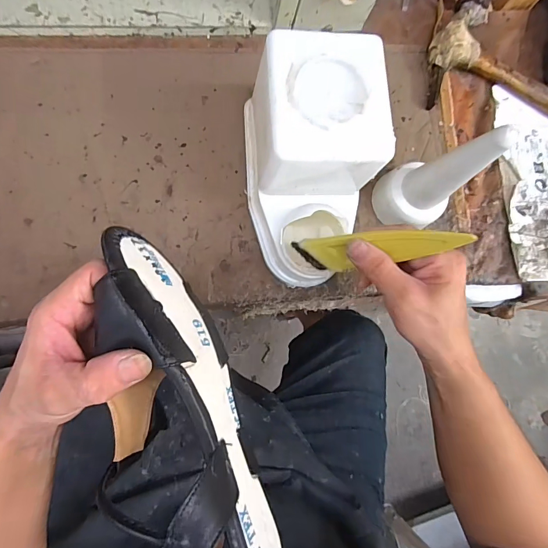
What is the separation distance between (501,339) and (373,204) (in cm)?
101.3

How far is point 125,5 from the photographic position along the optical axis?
38.6 centimetres

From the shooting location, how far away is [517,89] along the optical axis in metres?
0.45

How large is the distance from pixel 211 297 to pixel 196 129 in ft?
0.60

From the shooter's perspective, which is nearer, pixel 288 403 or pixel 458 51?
pixel 458 51

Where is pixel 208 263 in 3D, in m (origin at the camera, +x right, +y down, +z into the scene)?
(-0.068, -0.011, 0.376)

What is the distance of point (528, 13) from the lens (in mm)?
470

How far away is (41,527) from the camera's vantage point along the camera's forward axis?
268 millimetres

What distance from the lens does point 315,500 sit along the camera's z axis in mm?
477

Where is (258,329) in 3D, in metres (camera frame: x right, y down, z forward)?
(-0.047, 0.156, 1.058)

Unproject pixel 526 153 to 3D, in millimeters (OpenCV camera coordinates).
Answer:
(293, -141, 454)

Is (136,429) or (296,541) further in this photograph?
(296,541)

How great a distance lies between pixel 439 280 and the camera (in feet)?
0.92

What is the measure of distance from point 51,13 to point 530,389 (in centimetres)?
141.2

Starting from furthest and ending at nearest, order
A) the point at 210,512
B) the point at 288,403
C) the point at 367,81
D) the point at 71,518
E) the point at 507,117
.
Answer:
the point at 288,403, the point at 507,117, the point at 71,518, the point at 367,81, the point at 210,512

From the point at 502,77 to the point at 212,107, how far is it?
1.102 feet

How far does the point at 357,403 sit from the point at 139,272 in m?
0.44

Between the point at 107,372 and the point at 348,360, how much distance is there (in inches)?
17.94

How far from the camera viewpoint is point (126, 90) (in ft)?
1.26

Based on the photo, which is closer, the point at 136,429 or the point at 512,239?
the point at 136,429

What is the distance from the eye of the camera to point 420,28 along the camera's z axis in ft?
1.53

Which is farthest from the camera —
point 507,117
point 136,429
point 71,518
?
point 507,117

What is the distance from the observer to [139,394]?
0.798ft
